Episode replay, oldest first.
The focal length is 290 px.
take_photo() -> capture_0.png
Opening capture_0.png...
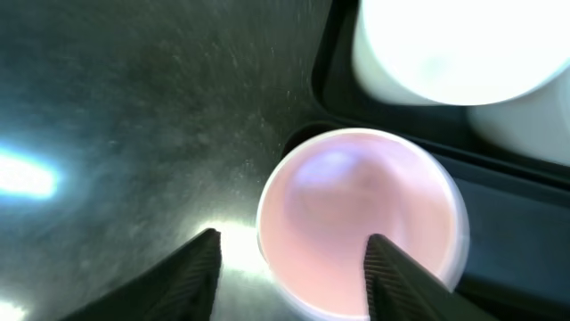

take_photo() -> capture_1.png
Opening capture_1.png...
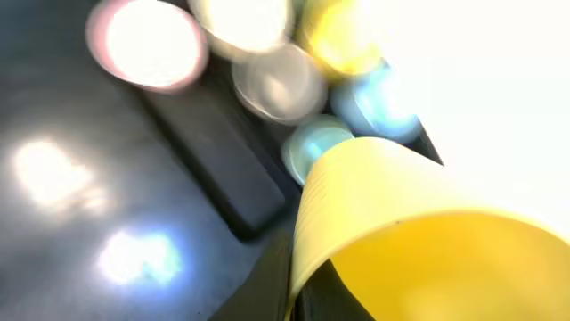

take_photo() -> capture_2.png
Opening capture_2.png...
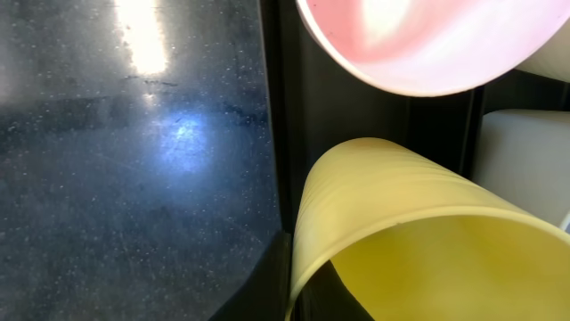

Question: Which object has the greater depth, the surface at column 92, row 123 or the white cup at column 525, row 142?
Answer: the surface at column 92, row 123

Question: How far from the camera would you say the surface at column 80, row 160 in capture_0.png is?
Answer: 20.7 cm

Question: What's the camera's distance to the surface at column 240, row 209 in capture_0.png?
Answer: 20.2 cm

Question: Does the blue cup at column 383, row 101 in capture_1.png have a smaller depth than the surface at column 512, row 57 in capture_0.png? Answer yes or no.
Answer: no

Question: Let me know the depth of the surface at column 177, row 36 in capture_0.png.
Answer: 20.0 cm

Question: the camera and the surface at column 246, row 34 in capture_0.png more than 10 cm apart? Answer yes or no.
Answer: yes

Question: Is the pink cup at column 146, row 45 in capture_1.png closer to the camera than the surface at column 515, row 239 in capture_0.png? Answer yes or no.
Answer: no

